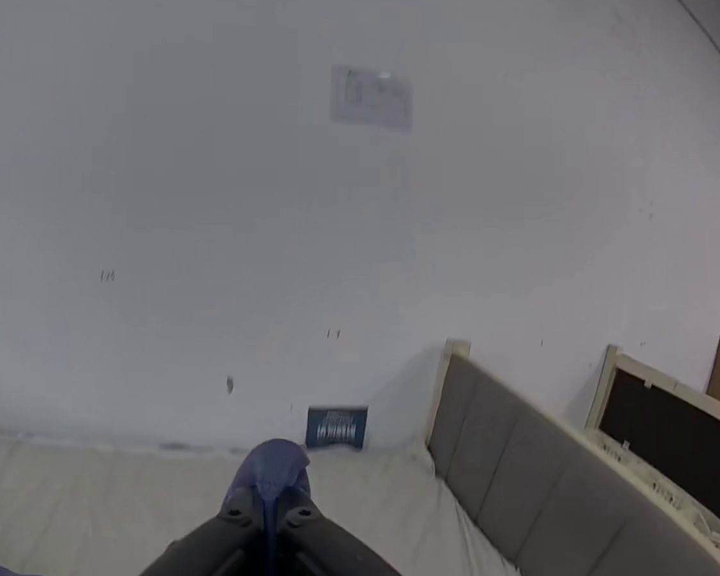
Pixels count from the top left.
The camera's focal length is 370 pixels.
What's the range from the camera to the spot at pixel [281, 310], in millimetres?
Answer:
930 mm
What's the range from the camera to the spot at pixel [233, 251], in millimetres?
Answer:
877 mm
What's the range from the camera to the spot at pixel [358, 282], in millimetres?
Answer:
981 mm
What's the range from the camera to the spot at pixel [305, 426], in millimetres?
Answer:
988 mm
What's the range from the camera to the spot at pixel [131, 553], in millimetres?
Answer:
448 mm
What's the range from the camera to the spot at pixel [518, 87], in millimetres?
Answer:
1055 mm
